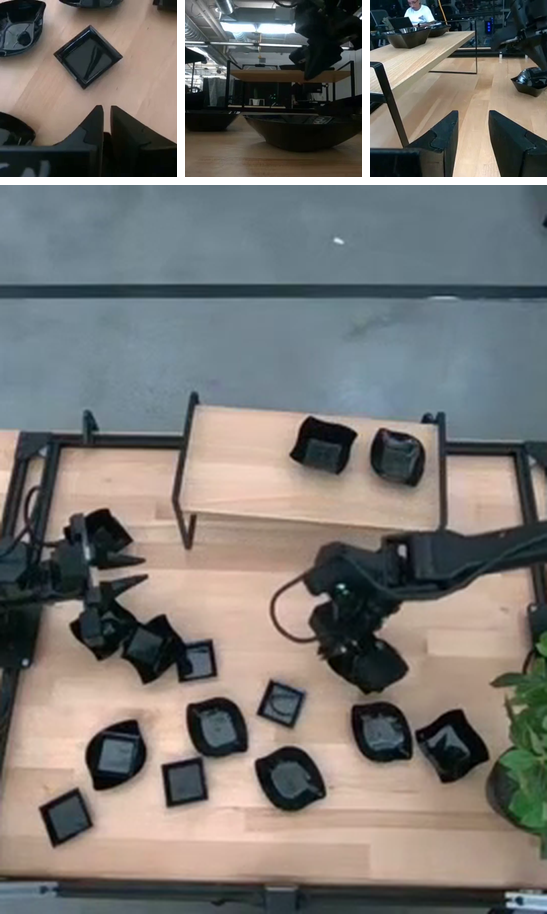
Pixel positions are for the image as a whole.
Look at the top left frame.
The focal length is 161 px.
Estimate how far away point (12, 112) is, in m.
0.209
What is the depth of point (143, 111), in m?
0.192
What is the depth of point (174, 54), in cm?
20.4
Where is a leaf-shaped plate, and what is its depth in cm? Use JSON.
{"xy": [11, 27], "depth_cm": 23.2}
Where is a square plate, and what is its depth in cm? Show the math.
Position in the image: (89, 55)
Edge pixels: (69, 71), (106, 40)
Span in the image = √((106 - 69)² + (71 - 40)²) = 48 px
Physical span ≈ 6.2 cm
Depth = focal length · physical span / span in the image = 161 · 6.2 / 48 = 20.8 cm
